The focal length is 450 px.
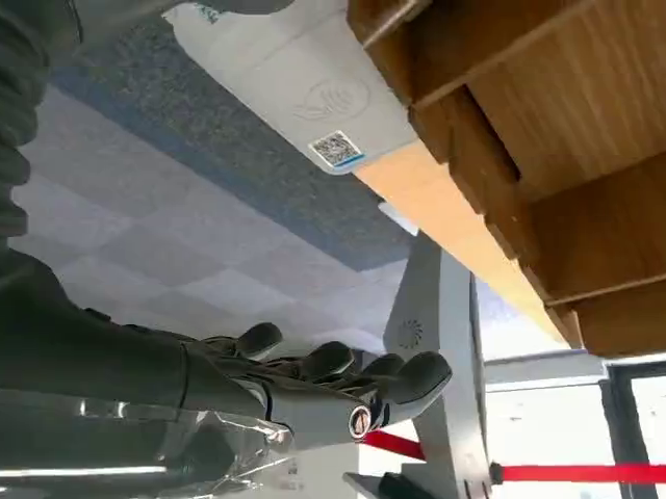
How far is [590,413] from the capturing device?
3187 mm

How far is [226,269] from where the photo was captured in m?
2.300

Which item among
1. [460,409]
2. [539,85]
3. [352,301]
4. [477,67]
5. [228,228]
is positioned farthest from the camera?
[352,301]

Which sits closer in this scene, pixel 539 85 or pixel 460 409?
pixel 539 85

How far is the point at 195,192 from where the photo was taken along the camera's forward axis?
1.718 m

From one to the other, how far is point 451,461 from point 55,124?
1531mm

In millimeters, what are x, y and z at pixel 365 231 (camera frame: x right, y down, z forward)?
(136, -75, 1877)

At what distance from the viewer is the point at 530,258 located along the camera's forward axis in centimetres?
18.7

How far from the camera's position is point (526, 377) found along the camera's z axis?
3.325m

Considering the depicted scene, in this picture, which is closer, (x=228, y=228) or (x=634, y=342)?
(x=634, y=342)

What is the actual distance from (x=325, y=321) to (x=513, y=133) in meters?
2.782

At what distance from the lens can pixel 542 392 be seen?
3428 mm

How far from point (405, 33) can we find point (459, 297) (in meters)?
1.369

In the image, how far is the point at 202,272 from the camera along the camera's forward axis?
2.350 m

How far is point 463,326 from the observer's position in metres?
1.419

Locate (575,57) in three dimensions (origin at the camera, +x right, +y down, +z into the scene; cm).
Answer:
(8.9, -7.1, 16.5)

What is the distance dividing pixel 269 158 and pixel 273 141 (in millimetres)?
89
